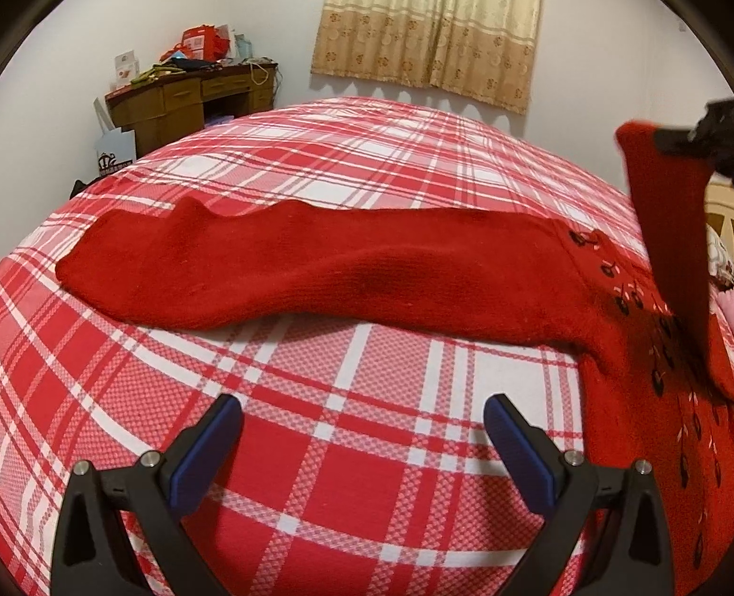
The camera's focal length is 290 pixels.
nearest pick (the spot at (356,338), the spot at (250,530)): the spot at (250,530)
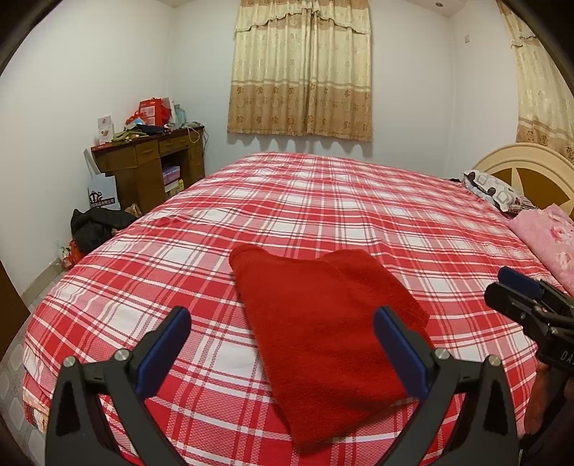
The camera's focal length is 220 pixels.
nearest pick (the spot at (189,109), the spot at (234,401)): the spot at (234,401)
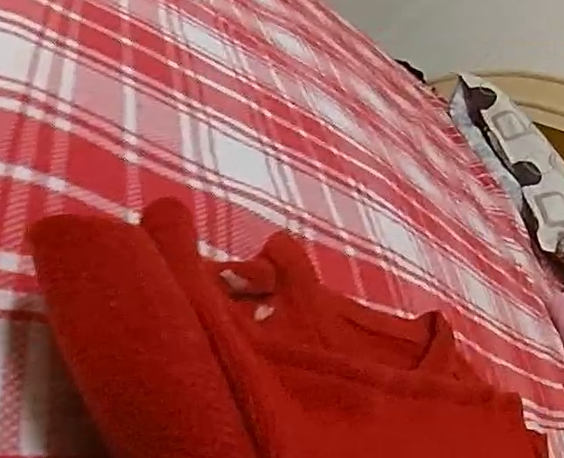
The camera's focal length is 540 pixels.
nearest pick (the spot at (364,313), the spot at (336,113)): the spot at (364,313)
